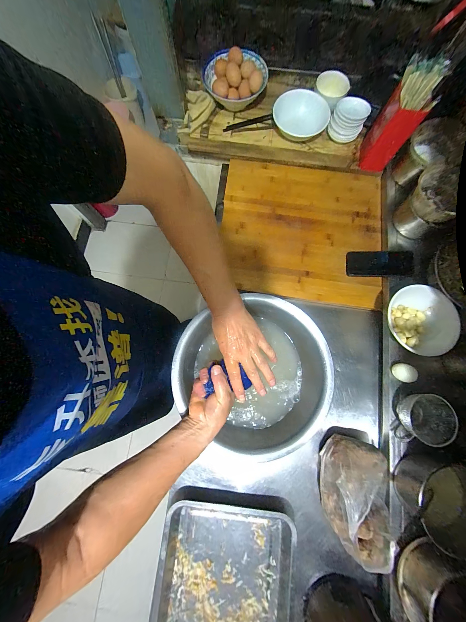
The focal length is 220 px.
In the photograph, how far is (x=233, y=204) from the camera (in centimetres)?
67.1

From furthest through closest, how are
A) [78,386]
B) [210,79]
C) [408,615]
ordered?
[210,79]
[408,615]
[78,386]

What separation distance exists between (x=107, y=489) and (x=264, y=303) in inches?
16.96

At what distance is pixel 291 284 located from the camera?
623mm

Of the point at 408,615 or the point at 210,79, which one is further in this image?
the point at 210,79

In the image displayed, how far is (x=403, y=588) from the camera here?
0.443 metres

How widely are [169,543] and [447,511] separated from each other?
0.608 meters

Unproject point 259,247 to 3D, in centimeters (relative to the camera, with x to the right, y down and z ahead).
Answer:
(7.8, -18.8, 64.4)

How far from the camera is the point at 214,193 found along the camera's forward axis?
88.8 centimetres

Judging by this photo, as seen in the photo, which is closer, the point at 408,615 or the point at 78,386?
the point at 78,386

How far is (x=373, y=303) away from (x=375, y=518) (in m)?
0.491

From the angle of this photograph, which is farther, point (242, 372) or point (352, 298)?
point (352, 298)

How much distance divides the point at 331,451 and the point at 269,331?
0.306 meters

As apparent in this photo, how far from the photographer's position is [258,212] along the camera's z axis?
0.664 m

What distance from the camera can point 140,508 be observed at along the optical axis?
0.314 meters

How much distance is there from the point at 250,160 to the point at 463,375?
0.818 metres

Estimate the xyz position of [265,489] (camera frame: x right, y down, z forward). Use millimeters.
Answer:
(82, 442, 538)

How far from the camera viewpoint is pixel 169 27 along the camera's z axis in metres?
0.594

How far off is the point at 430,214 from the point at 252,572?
0.940 metres

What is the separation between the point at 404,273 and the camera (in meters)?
0.587

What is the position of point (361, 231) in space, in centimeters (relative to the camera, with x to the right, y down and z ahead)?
(39.1, -24.1, 65.6)

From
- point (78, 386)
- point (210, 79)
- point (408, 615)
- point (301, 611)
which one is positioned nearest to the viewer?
point (78, 386)

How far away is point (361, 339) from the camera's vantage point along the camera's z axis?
2.044 feet
